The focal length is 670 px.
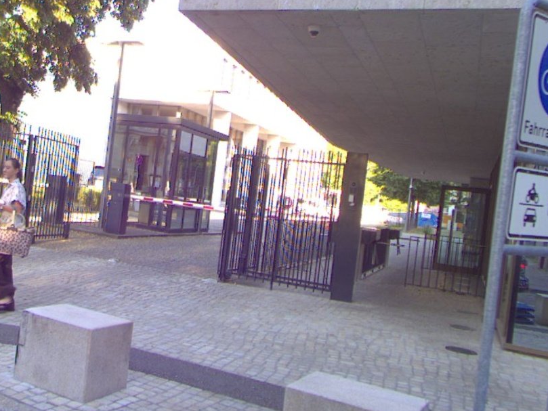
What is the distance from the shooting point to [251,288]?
1063 cm

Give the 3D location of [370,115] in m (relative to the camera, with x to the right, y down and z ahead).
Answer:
(1.62, -1.54, 12.35)

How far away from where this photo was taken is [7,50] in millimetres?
20328

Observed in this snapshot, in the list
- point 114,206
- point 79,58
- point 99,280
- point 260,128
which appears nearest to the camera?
point 99,280

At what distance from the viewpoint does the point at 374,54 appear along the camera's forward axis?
7.65m

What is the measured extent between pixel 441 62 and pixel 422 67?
36 centimetres

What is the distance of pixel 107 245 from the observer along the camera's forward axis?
13.8 m

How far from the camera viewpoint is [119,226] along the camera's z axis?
15138mm

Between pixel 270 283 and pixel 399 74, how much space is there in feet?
13.7

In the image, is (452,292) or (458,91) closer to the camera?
(458,91)

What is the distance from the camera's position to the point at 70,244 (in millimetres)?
13026

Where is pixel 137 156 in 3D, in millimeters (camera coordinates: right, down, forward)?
(-7838, -2696, 37593)

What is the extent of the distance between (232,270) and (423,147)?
640cm

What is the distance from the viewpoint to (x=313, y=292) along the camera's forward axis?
11016 mm

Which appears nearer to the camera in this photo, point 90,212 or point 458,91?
point 458,91

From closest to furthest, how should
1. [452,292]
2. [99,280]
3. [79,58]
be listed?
[99,280]
[452,292]
[79,58]

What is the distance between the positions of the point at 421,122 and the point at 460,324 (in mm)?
4316

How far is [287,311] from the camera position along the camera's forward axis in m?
8.76

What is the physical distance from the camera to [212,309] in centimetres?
817

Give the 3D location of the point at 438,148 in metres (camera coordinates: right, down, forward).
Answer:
(3.75, -1.31, 16.91)

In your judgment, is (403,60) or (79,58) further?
(79,58)

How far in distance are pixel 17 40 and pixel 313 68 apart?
14514mm

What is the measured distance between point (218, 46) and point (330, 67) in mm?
1491
